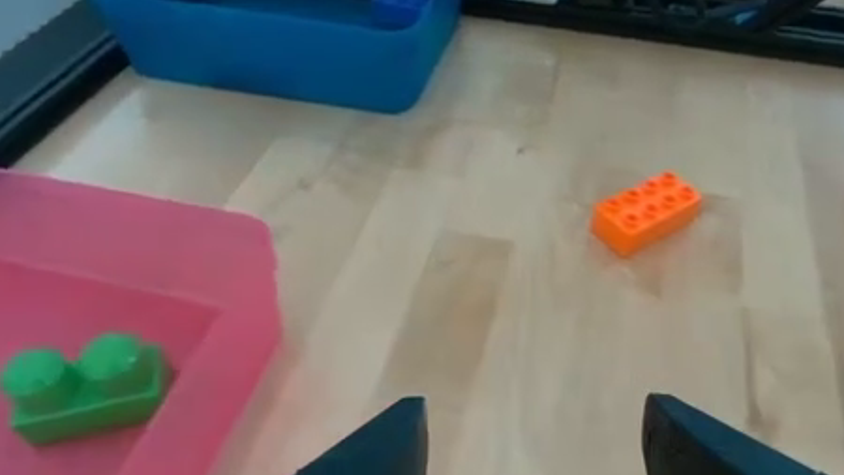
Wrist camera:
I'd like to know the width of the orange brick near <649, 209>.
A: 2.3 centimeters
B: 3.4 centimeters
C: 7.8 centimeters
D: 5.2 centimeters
B

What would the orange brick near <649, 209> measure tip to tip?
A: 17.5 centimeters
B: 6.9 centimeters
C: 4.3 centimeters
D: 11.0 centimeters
B

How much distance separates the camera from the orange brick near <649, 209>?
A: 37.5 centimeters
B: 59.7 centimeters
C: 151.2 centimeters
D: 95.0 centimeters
A

